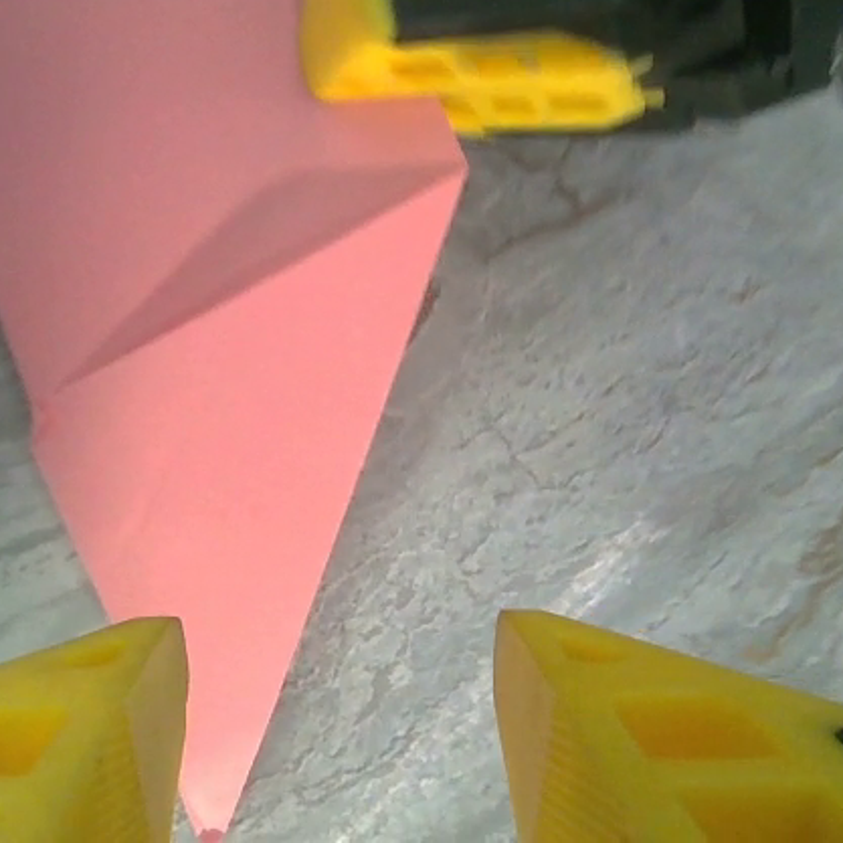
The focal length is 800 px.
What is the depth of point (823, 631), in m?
0.193
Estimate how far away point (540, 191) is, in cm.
19.7
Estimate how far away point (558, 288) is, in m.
0.193
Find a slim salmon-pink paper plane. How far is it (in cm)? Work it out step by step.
Location: (217, 338)
Endpoints: (27, 395), (436, 256)
Apparent span = √((436 − 27)² + (395 − 256)²) = 432 px
Physical span ≈ 8.6 cm
Depth = focal length × physical span / apparent span = 800 × 8.6 / 432 = 15.9 cm
